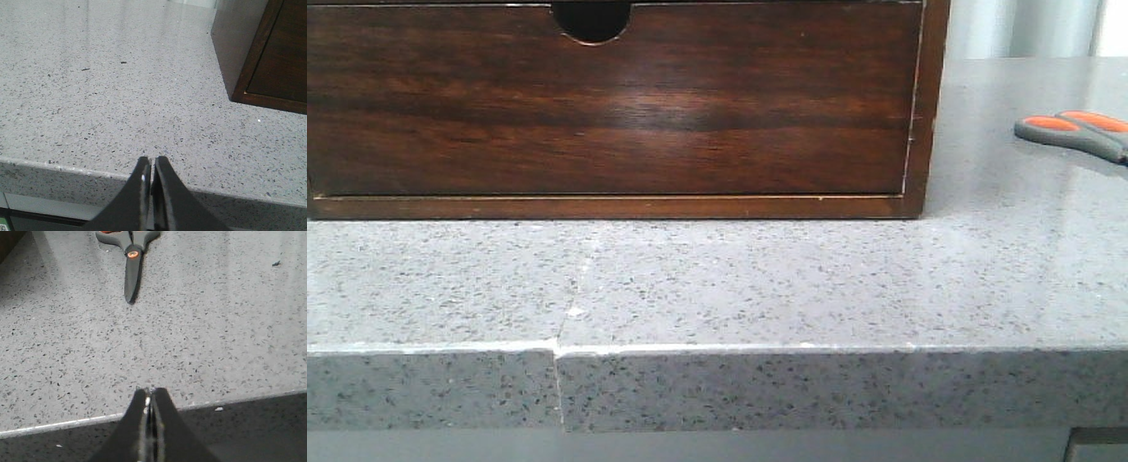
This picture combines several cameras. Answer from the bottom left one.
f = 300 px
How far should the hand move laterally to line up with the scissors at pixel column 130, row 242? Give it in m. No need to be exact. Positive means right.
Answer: -0.02
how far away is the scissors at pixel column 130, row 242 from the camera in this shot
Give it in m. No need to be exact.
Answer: 0.34
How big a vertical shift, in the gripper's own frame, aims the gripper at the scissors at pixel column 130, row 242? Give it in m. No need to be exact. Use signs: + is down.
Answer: -0.04
